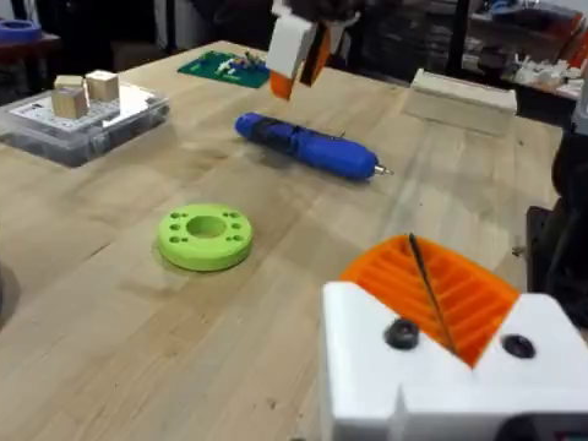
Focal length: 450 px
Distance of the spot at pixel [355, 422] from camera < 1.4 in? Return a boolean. False
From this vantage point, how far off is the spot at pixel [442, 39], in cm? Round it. The depth is 191 cm.
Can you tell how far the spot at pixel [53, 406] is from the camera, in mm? I'd say 284 mm.
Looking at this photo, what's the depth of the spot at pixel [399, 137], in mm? It's 718 mm away.
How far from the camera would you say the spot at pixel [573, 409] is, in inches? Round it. Its depth is about 3 in.
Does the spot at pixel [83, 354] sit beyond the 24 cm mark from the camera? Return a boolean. True
